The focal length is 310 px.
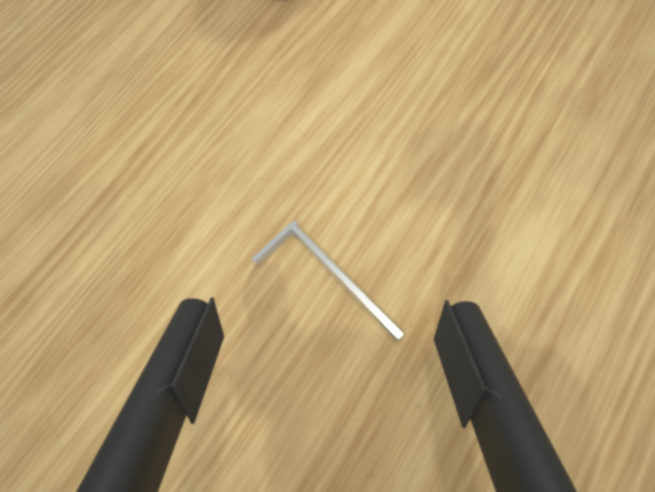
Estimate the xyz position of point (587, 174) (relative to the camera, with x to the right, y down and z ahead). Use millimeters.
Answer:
(112, -30, 134)

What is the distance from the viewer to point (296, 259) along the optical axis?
0.144m

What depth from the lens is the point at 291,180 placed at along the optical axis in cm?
16.0

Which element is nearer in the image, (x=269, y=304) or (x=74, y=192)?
(x=269, y=304)

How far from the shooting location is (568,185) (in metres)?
0.134

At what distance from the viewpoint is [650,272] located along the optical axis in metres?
0.117

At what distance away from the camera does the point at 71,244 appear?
0.171m

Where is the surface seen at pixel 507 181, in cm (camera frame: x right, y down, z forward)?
(8.0, -2.8, 13.9)

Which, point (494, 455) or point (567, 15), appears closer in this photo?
point (494, 455)

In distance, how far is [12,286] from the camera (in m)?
0.168

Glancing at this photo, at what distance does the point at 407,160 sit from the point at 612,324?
103mm

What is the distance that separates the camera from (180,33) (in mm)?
218

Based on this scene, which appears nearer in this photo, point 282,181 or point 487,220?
point 487,220

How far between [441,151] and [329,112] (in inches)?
2.51

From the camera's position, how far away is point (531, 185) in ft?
0.449

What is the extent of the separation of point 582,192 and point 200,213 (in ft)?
0.579

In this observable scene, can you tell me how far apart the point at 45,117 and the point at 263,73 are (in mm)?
155
